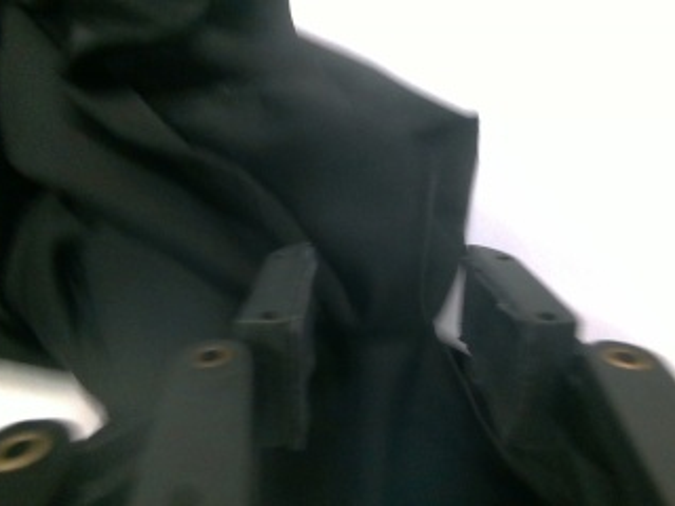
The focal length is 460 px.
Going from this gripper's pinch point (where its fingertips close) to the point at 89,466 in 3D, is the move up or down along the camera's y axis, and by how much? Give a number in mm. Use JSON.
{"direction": "down", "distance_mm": 20}

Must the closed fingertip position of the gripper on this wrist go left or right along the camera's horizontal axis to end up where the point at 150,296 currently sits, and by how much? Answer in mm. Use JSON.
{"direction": "left", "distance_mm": 73}

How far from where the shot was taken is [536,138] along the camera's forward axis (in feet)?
0.664

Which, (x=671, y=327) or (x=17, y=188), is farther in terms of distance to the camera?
(x=17, y=188)

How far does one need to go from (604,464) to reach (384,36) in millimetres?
264

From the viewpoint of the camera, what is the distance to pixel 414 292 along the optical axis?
13.7 centimetres

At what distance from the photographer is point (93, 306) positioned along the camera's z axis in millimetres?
156

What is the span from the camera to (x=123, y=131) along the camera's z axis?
174 mm

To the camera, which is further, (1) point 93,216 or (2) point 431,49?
(2) point 431,49

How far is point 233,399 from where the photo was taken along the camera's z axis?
6.0 cm

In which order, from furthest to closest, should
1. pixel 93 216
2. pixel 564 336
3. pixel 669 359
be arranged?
pixel 93 216 → pixel 669 359 → pixel 564 336

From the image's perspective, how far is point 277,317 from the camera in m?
0.075

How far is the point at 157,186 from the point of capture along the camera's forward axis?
0.170m

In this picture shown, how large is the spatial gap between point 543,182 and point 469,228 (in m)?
0.040

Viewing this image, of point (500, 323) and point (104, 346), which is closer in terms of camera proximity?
point (500, 323)

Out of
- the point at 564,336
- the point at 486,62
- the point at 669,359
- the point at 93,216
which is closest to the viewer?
the point at 564,336

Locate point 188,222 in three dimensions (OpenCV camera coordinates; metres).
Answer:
(-0.053, -0.011, 0.163)

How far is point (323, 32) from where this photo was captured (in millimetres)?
282

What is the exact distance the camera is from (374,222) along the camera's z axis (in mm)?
147

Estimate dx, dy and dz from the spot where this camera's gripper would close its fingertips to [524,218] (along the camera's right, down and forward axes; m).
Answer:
(0.061, -0.020, 0.064)

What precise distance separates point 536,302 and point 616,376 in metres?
0.017

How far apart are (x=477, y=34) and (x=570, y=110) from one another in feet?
0.270

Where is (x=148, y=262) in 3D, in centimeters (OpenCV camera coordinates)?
(-6.6, 0.3, 16.2)

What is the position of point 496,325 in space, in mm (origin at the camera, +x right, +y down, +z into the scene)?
(28, 13, 79)

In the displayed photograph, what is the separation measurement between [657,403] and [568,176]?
15.0 cm

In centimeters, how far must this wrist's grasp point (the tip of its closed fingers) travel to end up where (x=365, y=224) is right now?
3.9
